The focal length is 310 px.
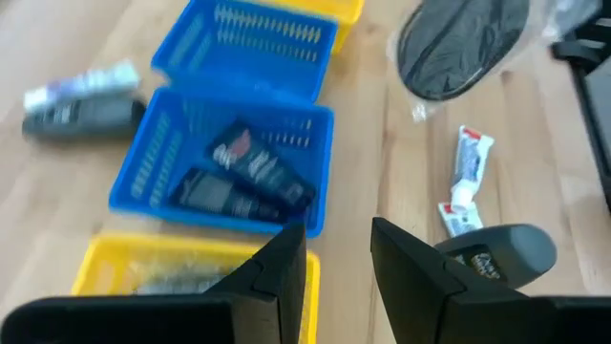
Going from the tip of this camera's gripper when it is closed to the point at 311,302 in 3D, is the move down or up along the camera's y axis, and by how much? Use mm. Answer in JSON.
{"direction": "down", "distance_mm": 62}

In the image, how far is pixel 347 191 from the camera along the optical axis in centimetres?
29.3

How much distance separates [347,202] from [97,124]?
0.231 m

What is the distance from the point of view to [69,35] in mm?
353

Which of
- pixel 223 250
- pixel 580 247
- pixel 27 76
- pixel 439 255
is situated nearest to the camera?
pixel 439 255

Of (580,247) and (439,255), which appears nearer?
(439,255)

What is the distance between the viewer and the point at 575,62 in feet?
1.286

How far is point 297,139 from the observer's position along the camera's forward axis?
0.965 ft

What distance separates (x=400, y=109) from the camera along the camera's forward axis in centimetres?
34.0

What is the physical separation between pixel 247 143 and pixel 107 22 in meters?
0.270

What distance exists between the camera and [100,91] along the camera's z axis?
31.1 cm

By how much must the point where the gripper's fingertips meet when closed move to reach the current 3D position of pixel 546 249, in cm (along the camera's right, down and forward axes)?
(11.8, 2.1, 5.5)

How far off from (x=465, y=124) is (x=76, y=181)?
392 mm

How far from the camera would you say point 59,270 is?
24.4 centimetres

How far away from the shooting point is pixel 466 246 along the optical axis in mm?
201

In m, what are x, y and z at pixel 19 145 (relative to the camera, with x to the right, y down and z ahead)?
(-0.273, -0.028, 0.289)

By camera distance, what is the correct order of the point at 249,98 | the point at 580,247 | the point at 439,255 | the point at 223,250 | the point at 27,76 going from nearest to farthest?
1. the point at 439,255
2. the point at 223,250
3. the point at 249,98
4. the point at 580,247
5. the point at 27,76

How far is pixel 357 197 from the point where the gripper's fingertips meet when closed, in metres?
0.185

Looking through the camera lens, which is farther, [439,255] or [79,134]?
[79,134]

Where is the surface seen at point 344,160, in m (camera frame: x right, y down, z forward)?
(0.036, -0.015, 0.307)

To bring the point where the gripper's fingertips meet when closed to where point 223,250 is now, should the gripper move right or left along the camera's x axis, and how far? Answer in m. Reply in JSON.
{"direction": "left", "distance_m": 0.066}

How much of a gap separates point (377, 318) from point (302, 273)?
18.9 centimetres

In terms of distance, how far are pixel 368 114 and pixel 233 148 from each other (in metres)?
0.155

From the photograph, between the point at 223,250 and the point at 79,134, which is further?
the point at 79,134

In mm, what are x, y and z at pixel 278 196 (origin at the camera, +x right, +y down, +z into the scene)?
(-22, 16, 232)

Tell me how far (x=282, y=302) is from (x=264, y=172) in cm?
18.0

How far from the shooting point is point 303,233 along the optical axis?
3.63 inches
